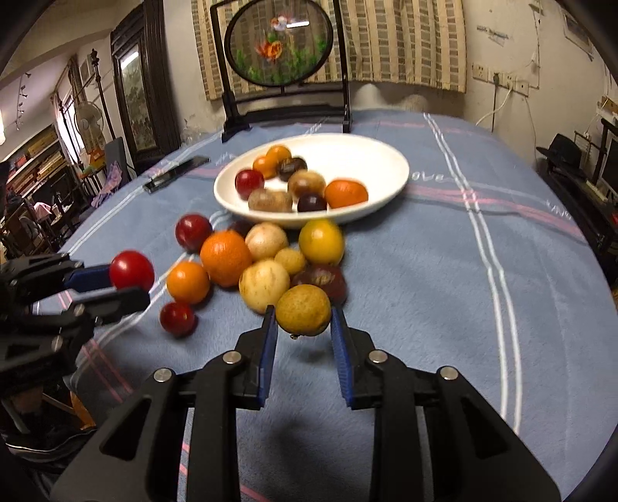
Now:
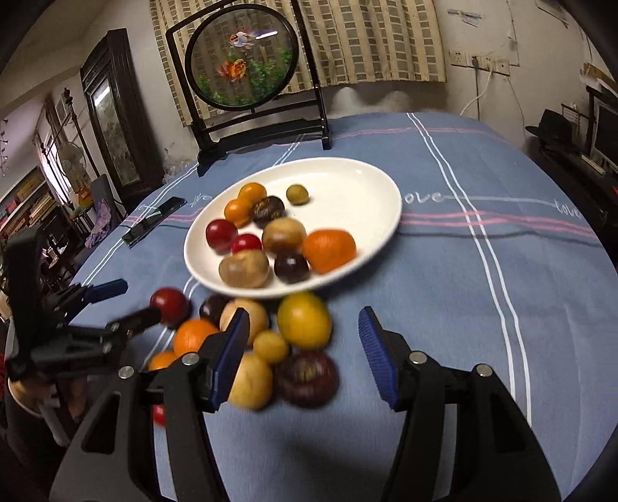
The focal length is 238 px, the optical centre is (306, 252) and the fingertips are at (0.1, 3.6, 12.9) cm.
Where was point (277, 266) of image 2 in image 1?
[300, 204]
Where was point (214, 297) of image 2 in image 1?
[240, 224]
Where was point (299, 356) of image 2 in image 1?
[315, 268]
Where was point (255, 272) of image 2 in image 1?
[282, 202]
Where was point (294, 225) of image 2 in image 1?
[317, 176]
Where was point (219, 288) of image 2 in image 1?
[246, 212]
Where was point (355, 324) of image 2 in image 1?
[362, 255]
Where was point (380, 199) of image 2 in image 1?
[391, 168]
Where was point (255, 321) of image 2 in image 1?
[279, 241]
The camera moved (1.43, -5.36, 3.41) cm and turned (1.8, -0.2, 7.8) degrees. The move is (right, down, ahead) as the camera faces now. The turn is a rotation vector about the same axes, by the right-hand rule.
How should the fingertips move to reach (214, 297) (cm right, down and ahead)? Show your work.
In image 1: (240, 224)
Lens distortion: too large to triangulate
Estimated depth ≈ 19.8 cm
Right of the camera ≈ -8.1 cm
Down from the camera ≈ 4.1 cm
Offset = (right, down, depth) − fingertips = (-8.1, 4.1, 19.8) − (0.1, 3.6, 12.9) = (-8.2, 0.5, 6.9) cm
Would closing now pinch that exact spot? no
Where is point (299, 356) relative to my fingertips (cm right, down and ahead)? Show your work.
In image 1: (315, 268)
Lens distortion: too large to triangulate
Estimated depth ≈ 14.5 cm
Right of the camera ≈ -0.4 cm
Down from the camera ≈ 6.9 cm
Offset = (right, down, depth) − fingertips = (-0.4, 6.9, 14.5) − (0.1, 3.6, 12.9) = (-0.5, 3.3, 1.6) cm
Would closing now pinch that exact spot? no
